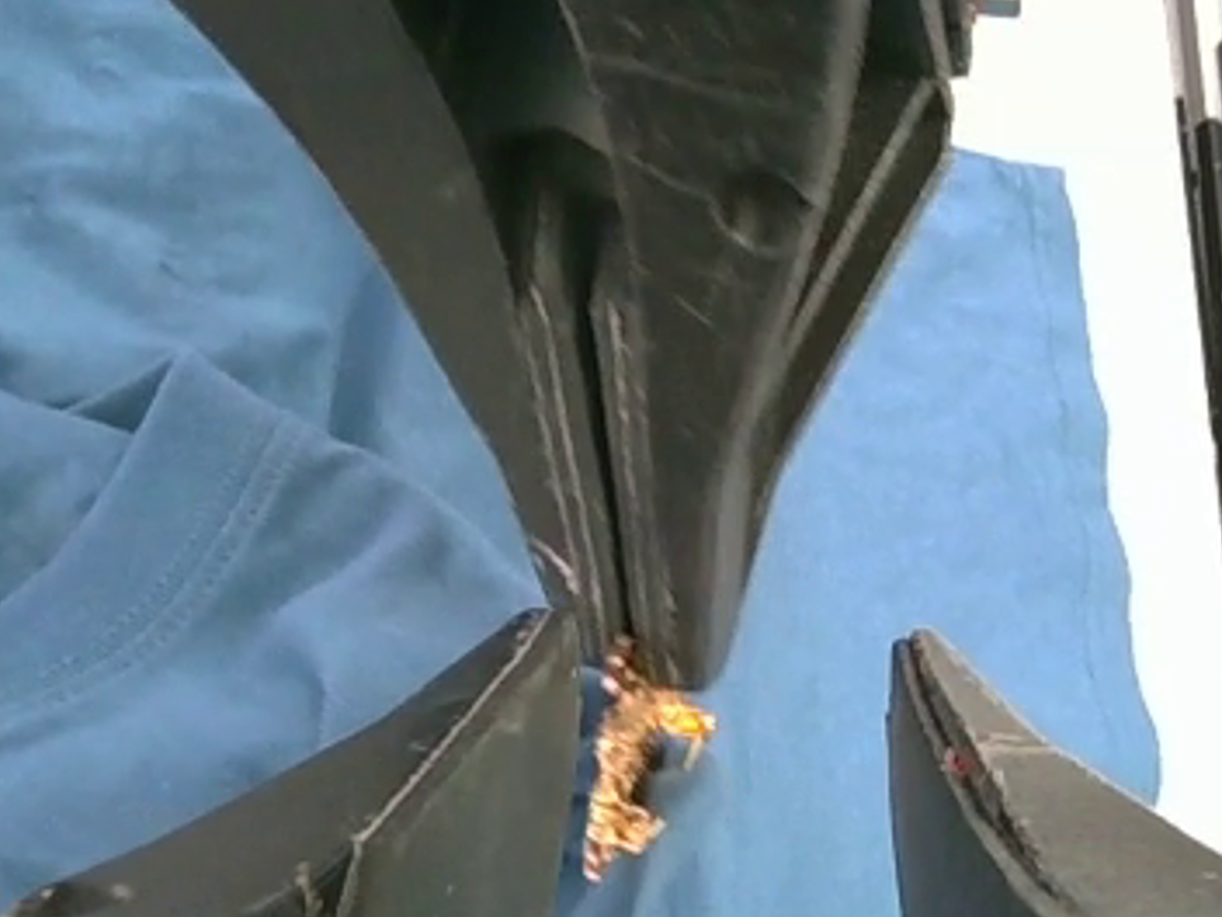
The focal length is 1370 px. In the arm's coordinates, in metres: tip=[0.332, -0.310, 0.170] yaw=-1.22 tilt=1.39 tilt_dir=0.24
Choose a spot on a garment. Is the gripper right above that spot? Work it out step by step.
Garment: at (60, 324)
Going straight down, the gripper lands at: (655, 700)
Offset right in the picture ≈ -0.076 m
Offset up in the picture ≈ 0.099 m
Picture right, in the arm's axes = (cos(yaw), sin(yaw)) = (cos(-1.22), sin(-1.22)) = (0.344, -0.939)
Picture up, in the arm's axes = (-sin(yaw), cos(yaw)) = (0.939, 0.344)
Move = offset right * picture right + offset up * picture up = -0.076 * (0.344, -0.939) + 0.099 * (0.939, 0.344) = (0.067, 0.105) m
Target = tip + move = (0.332, -0.310) + (0.067, 0.105) = (0.399, -0.205) m
Distance to move = sqrt(0.067^2 + 0.105^2) = 0.125 m
Lined up (within 0.02 m)? 0.125 >= 0.02, so no
